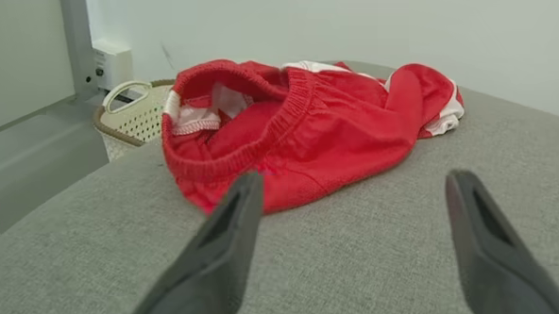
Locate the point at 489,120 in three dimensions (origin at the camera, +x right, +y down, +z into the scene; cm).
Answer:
(19.3, -3.5, 39.4)

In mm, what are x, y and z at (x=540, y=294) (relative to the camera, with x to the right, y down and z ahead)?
(41, 22, 65)

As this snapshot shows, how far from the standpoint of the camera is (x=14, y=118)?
0.834 metres

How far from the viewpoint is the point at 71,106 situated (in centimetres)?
95.6

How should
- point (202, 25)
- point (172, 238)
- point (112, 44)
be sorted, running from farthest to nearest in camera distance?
1. point (112, 44)
2. point (202, 25)
3. point (172, 238)

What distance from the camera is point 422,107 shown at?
360 mm

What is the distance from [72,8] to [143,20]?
11.8 cm

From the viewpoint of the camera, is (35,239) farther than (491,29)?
No

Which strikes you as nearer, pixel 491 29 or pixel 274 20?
pixel 491 29

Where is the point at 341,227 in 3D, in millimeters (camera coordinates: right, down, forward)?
(37, 42, 266)

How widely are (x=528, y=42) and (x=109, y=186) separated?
1.790 ft

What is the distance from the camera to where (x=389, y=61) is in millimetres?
683

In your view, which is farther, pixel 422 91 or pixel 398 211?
pixel 422 91

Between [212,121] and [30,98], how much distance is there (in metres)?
0.659

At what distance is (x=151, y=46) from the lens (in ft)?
2.983

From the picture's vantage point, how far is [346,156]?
31.0 centimetres

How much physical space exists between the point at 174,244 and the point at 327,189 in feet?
0.315

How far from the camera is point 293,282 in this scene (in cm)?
23.7

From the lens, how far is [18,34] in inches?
31.53

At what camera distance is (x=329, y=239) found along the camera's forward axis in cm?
25.9

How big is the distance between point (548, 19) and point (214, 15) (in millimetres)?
534

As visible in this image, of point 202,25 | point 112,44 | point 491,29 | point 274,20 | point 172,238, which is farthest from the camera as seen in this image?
point 112,44

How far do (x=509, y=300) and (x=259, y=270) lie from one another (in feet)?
0.619
